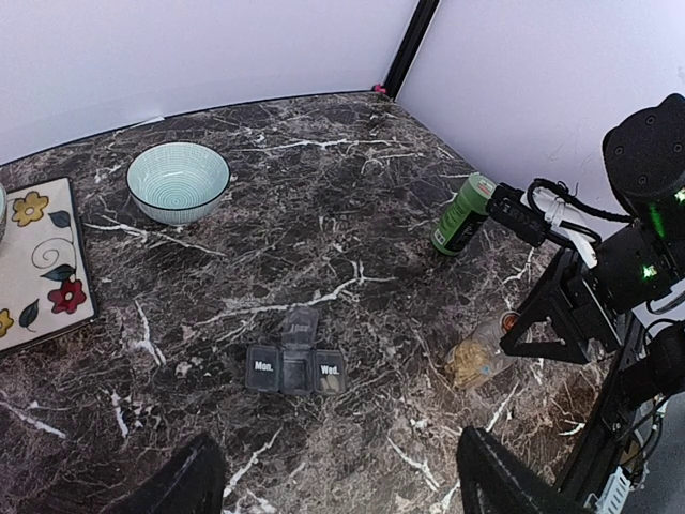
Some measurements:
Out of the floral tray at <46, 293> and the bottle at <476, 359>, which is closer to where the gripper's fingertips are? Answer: bottle
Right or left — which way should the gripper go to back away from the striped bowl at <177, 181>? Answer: right
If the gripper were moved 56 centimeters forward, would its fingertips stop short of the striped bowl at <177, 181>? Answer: No
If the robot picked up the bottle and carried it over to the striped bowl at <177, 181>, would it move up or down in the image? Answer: up
